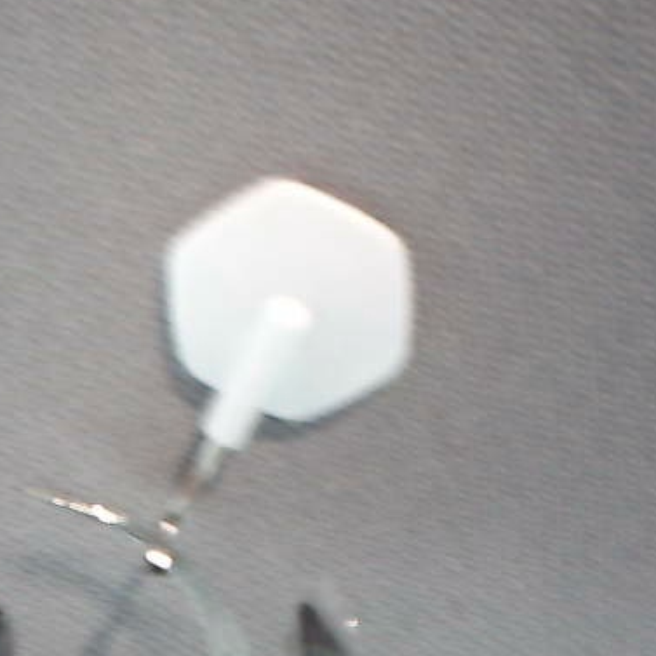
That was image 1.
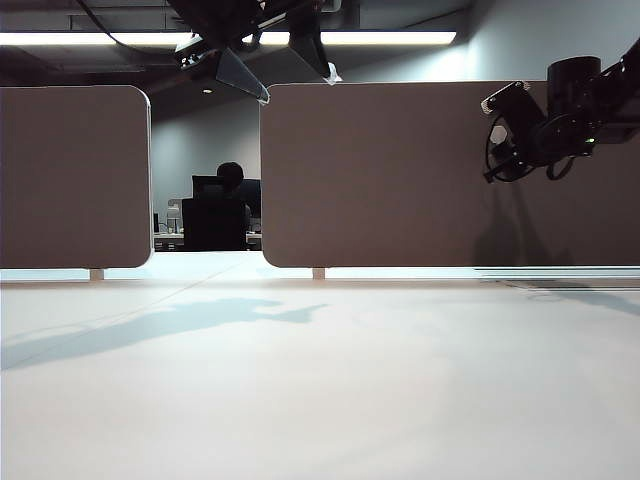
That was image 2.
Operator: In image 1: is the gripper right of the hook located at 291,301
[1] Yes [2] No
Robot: 2
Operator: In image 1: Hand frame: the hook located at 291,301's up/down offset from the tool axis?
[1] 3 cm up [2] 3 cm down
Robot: 1
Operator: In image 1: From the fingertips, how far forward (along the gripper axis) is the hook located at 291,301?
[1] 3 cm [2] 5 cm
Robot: 1
